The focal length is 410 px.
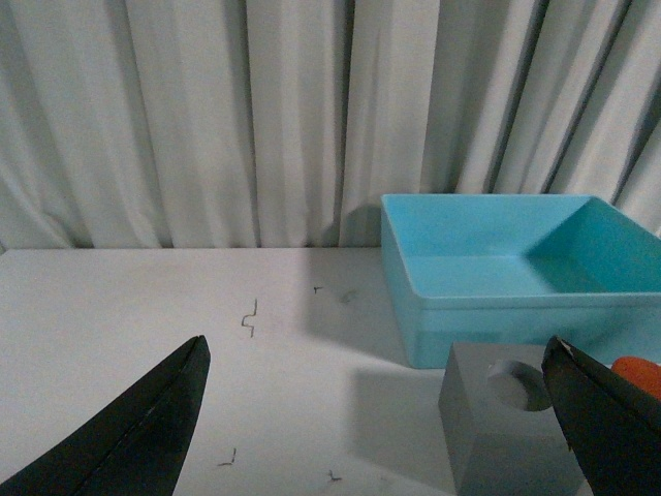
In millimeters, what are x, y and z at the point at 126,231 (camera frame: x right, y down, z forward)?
(-308, -33, 620)

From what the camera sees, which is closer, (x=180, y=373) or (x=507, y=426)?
(x=180, y=373)

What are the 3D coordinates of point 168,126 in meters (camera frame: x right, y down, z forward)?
(-0.207, -0.163, 0.525)

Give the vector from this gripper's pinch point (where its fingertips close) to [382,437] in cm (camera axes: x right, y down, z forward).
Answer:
(3.8, 14.3, 26.7)

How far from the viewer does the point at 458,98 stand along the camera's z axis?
0.536 meters

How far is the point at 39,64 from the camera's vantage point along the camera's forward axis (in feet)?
1.545

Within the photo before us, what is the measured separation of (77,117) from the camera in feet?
1.669

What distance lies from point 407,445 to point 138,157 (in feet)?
1.608

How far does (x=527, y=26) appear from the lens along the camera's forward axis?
18.75 inches

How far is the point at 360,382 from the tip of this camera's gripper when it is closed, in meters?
0.339

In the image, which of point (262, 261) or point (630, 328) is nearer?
point (630, 328)

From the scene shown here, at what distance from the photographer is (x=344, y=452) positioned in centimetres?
35.7

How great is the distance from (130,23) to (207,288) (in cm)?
32.5

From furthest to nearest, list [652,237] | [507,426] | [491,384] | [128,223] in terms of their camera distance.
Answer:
[128,223], [652,237], [491,384], [507,426]

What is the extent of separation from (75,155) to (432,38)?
47.1 centimetres

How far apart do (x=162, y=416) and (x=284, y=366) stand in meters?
0.374

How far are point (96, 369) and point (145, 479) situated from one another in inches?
16.89

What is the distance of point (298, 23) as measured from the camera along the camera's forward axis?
1.500ft

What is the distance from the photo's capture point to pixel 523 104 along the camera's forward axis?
1.741ft

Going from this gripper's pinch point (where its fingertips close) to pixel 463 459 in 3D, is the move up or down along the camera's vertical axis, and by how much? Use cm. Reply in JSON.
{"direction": "down", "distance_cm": 13.5}

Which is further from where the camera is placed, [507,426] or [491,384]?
[491,384]

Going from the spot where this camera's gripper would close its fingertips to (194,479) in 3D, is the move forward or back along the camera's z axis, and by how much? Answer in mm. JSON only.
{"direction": "forward", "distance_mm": 232}

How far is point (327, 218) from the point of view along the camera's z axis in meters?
0.622

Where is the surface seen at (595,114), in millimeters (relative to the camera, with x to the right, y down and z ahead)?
(349, -184, 537)

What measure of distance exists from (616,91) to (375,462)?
1.731ft

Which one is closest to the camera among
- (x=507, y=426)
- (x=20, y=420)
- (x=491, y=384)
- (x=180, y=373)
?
(x=180, y=373)

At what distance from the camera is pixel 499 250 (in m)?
0.626
